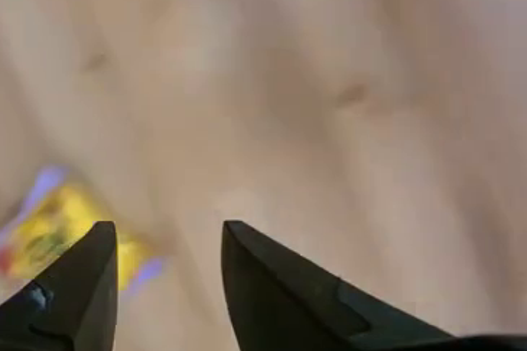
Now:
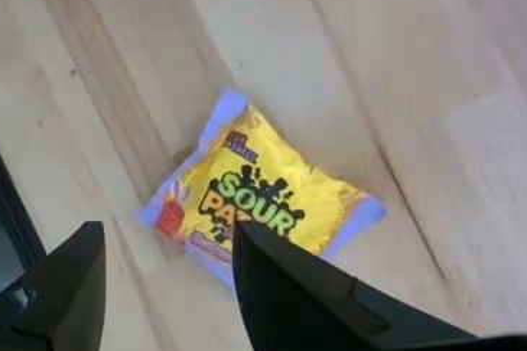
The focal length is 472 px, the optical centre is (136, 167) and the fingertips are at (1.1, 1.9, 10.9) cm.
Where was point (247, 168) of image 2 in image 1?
[64, 228]
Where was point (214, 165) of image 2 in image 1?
[37, 224]
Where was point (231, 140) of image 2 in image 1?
[51, 207]
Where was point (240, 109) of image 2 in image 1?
[60, 181]
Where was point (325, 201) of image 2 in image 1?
[124, 255]
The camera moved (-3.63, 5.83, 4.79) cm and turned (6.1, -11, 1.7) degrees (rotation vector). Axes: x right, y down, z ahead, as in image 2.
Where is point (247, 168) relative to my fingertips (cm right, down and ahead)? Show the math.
In image 1: (64, 228)
Lens distortion: small
Corrected for the turn = (64, 228) rotated by (-6.1, 11, -1.7) degrees = (157, 280)
Shift in y = 280 - 168 = 112 px
Pixels from centre = 280 - 167 = 113 px
Depth = (focal length × move down - pixels from centre × move ahead) / shift = (472 × 5.83 - 113 × 4.79) / 112 = (2751.76 - 541.27) / 112 = 2210.49 / 112 = 19.7 cm
Right of the camera = (x - centre x) × depth / focal length = (247 - 136) × 19.7 / 472 = 4.6 cm
Down from the camera = (y - centre y) × depth / focal length = (168 - 167) × 19.7 / 472 = 0.0 cm
From the fingertips = (right, down, depth) - fingertips = (4.6, 0.0, 19.7) - (1.1, 1.9, 10.9) = (3.5, -1.9, 8.8) cm
Would closing now pinch that exact spot? no
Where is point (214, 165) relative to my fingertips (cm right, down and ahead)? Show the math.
In image 1: (37, 224)
Lens distortion: small
Corrected for the turn = (37, 224) rotated by (-6.1, 11, -1.7) degrees = (131, 276)
Shift in y = 276 - 165 = 111 px
Pixels from centre = 276 - 167 = 109 px
Depth = (focal length × move down - pixels from centre × move ahead) / shift = (472 × 5.83 - 109 × 4.79) / 111 = (2751.76 - 522.11) / 111 = 2229.65 / 111 = 20.1 cm
Right of the camera = (x - centre x) × depth / focal length = (214 - 136) × 20.1 / 472 = 3.3 cm
Down from the camera = (y - centre y) × depth / focal length = (165 - 167) × 20.1 / 472 = -0.1 cm
From the fingertips = (right, down, depth) - fingertips = (3.3, -0.1, 20.1) - (1.1, 1.9, 10.9) = (2.2, -2.0, 9.2) cm
Would closing now pinch that exact spot? no
